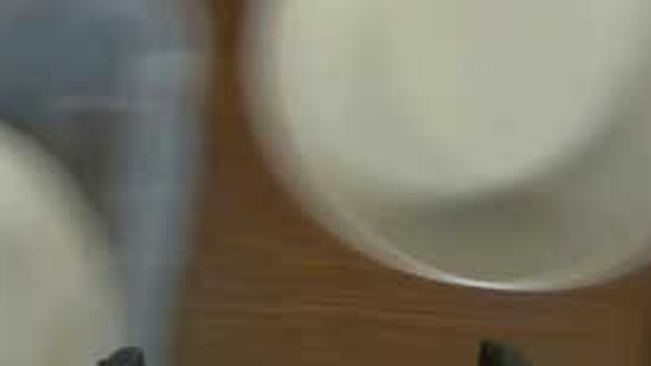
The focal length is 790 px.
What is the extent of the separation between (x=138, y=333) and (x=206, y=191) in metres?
0.07

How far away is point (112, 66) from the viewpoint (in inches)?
14.95

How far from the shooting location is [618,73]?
15.02 inches

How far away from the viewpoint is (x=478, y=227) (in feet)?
1.20

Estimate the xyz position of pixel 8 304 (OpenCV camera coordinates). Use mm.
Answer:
(-148, 57, 367)

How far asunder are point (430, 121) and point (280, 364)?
133 mm

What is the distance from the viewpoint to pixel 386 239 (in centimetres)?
34.5

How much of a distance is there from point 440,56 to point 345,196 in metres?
0.09

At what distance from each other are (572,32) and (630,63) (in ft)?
0.10

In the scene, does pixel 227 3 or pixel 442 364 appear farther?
pixel 227 3

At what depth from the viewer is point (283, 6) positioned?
13.91 inches

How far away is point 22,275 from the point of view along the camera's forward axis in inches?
14.52

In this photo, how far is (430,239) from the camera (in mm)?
356

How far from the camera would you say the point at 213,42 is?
0.39 meters

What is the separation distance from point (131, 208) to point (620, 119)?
0.24 meters

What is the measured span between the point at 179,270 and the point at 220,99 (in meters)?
0.08

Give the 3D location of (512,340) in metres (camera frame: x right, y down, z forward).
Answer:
(0.083, 0.070, 0.364)

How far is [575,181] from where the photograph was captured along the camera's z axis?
372 millimetres

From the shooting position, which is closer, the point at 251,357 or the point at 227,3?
the point at 251,357

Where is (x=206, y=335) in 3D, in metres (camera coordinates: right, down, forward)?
(-0.055, 0.069, 0.364)
